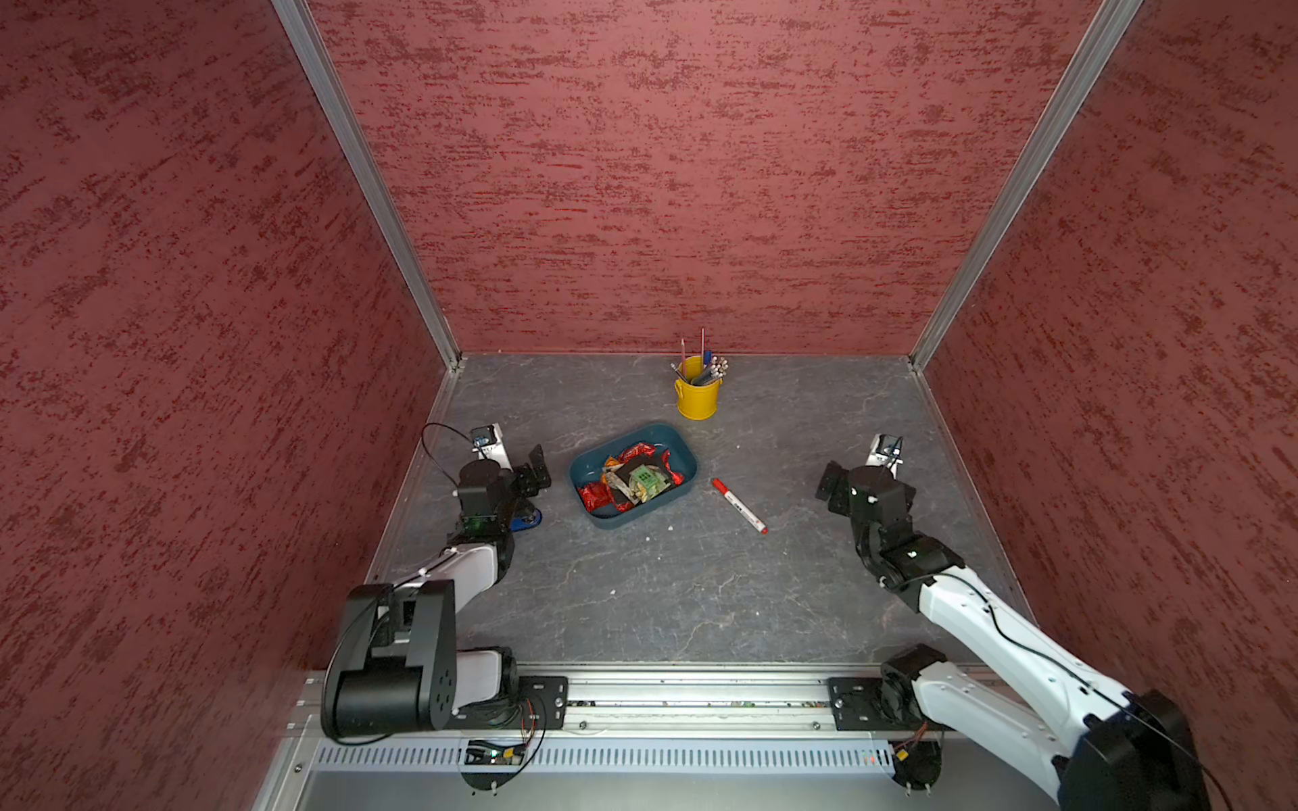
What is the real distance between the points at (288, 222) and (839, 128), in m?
0.90
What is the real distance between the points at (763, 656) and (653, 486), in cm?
34.4
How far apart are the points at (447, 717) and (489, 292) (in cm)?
88.8
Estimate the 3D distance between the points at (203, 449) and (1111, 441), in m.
1.24
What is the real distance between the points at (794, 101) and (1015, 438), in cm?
74.5
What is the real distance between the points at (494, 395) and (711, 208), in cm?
64.6
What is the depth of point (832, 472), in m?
0.77
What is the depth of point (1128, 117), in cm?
71.6
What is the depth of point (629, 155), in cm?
87.8
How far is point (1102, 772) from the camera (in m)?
0.40
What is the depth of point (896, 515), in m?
0.62
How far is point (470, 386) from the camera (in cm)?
117.6
